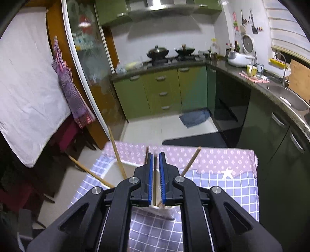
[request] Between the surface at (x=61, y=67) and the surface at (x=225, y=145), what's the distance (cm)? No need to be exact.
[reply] I get 191 cm.
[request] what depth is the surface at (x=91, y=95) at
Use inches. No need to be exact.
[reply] It's roughly 39 in from the lens.
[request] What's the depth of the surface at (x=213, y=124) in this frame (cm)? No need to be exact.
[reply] Approximately 152 cm.
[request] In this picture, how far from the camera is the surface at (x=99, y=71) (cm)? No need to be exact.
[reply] About 119 cm.
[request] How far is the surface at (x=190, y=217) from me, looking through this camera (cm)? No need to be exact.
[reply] I'd say 5 cm.
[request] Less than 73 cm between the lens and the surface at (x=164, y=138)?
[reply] Nope.
